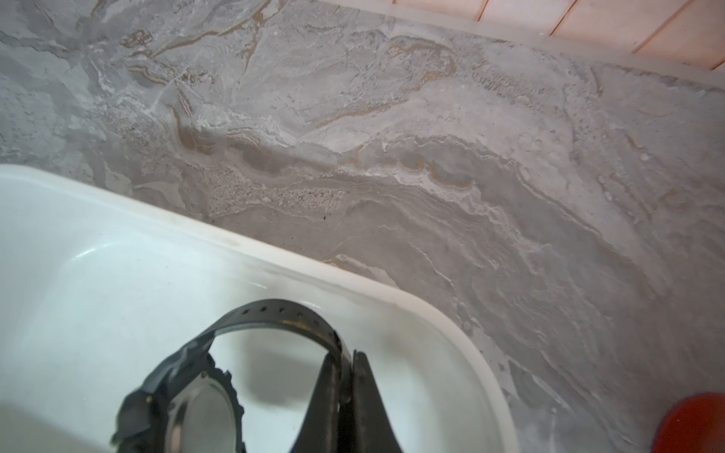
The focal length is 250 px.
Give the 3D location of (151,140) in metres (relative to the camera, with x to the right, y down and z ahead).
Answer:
(-0.140, -0.055, 0.181)

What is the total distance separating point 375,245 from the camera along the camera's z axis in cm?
15.8

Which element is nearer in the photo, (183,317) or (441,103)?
(183,317)

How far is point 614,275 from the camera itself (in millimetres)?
153

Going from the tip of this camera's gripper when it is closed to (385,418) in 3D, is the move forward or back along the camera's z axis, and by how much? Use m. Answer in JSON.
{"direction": "back", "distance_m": 0.031}

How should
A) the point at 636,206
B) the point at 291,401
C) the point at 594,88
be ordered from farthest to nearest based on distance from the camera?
the point at 594,88, the point at 636,206, the point at 291,401

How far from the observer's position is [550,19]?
198 millimetres

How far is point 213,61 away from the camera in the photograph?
0.197 m

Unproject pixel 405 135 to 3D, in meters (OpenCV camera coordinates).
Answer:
(0.041, -0.058, 0.178)

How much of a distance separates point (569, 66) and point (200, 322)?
1.000ft

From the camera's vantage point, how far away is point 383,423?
6.3 centimetres

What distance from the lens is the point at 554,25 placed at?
0.655ft

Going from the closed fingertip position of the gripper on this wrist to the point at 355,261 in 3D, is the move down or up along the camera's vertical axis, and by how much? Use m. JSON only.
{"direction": "up", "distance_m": 0.029}

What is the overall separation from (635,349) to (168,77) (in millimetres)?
349

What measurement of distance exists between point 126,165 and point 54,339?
105mm

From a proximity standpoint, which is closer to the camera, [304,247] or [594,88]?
[304,247]

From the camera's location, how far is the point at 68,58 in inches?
7.95

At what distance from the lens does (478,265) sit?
6.05 inches

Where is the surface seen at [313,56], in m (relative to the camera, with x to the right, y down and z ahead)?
(-0.026, -0.120, 0.196)

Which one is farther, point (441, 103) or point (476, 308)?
point (441, 103)

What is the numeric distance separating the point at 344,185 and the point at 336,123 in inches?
1.78

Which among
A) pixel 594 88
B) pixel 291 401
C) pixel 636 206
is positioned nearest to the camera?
pixel 291 401

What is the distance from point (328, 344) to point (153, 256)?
0.126 metres

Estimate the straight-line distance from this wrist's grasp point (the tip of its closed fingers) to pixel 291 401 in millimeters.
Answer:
62

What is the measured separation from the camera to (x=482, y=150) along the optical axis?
174mm

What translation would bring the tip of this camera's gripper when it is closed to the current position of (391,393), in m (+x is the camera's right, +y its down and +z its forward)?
(0.022, 0.032, 0.038)

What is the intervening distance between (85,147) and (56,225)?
0.087 meters
